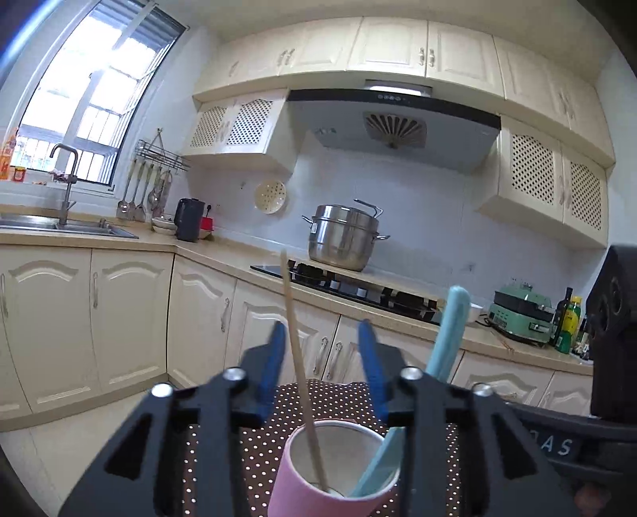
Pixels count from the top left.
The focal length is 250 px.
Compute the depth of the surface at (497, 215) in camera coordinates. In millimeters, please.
1007
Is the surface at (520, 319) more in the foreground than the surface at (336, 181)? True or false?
True.
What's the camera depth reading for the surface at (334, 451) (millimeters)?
153
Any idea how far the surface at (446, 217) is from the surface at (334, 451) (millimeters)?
1255
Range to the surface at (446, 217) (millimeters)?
1150
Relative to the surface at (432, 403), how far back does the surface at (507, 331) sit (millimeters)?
646
